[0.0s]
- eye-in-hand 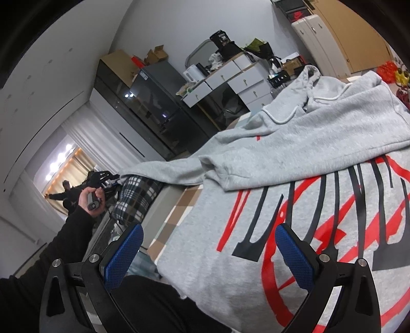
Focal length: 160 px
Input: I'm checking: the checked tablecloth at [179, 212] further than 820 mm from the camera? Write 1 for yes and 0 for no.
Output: 0
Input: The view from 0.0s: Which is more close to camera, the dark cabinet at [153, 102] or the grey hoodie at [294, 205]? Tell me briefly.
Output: The grey hoodie, by the look of it.
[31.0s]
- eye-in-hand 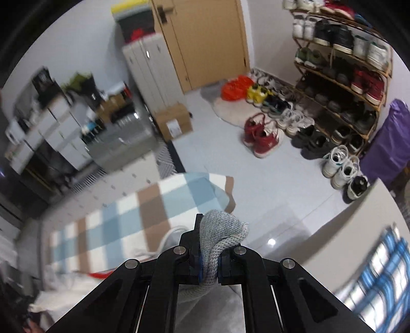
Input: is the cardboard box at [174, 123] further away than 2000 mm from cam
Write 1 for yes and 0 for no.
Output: 0
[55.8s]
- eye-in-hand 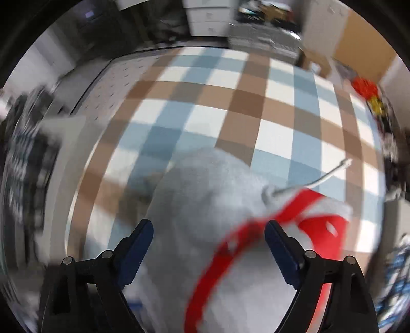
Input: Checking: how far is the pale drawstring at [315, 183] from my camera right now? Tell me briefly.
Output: That's 229 mm.
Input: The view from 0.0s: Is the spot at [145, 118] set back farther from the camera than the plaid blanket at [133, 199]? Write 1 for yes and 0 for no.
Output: 1
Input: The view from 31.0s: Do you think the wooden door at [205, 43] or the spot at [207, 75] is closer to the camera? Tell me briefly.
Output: That would be the wooden door at [205, 43].
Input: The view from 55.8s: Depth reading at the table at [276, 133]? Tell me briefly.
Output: 257 mm.
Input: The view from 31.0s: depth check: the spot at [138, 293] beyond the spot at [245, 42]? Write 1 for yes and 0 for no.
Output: 0
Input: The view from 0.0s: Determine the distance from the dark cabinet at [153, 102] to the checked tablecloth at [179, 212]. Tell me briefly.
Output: roughly 1845 mm
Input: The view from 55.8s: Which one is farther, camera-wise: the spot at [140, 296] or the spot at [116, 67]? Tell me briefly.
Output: The spot at [116, 67] is further.
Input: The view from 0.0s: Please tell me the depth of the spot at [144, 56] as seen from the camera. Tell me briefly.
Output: That's 1709 mm.
